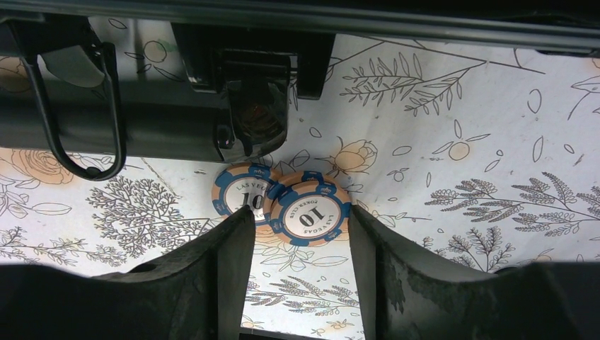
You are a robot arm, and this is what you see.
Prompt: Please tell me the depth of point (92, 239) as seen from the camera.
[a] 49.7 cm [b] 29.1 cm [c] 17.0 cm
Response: [c] 17.0 cm

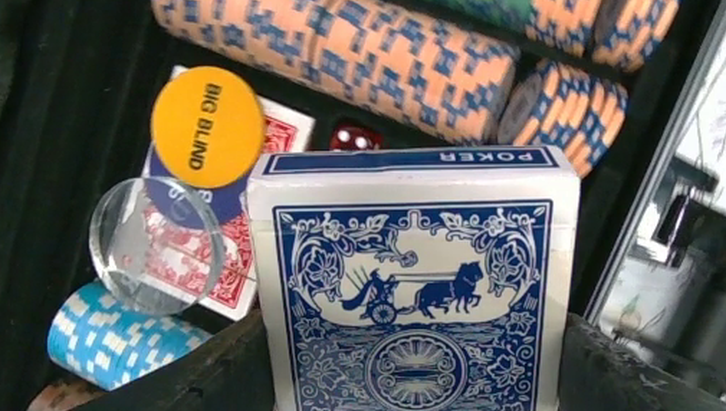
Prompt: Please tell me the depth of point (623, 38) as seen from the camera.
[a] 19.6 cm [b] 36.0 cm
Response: [a] 19.6 cm

